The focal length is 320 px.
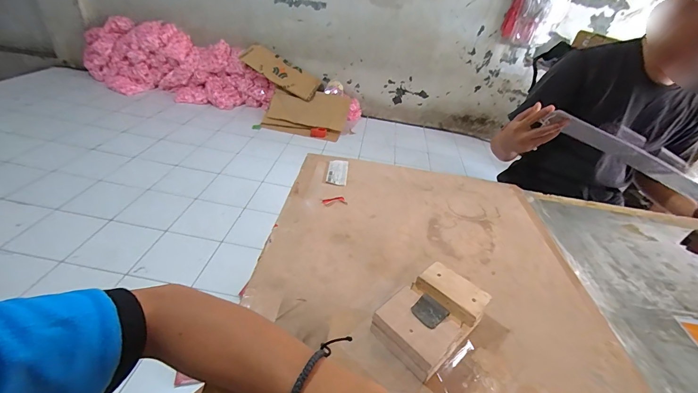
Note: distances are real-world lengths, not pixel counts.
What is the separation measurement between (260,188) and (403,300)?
5.930 ft

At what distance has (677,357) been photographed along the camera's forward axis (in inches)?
15.32

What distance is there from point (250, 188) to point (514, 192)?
1653 millimetres

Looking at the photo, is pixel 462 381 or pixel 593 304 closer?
pixel 462 381

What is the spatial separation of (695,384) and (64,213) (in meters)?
2.383

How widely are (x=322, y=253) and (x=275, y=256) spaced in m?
0.066

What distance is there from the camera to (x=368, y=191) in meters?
0.594

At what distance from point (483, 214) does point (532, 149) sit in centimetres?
34.8

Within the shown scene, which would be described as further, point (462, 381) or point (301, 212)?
point (301, 212)

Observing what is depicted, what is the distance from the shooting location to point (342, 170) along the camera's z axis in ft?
2.122

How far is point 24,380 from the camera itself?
224 mm

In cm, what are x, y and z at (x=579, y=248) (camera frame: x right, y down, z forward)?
(39.3, 8.8, 54.0)

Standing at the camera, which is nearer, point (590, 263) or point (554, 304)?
point (554, 304)

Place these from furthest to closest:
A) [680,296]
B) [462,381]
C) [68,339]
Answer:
[680,296]
[462,381]
[68,339]

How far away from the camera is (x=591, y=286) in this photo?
1.540 feet

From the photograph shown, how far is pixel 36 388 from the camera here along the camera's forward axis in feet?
0.751

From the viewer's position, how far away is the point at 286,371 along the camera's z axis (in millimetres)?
260

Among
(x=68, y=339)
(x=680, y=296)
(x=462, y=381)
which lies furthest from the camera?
(x=680, y=296)

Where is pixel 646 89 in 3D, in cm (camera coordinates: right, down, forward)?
(81.6, -29.4, 86.8)

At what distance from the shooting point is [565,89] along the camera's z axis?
0.940m

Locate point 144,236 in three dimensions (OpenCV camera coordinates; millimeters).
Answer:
(-1090, 215, 1685)

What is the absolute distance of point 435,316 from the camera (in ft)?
1.117

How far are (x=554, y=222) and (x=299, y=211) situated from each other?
0.474 m
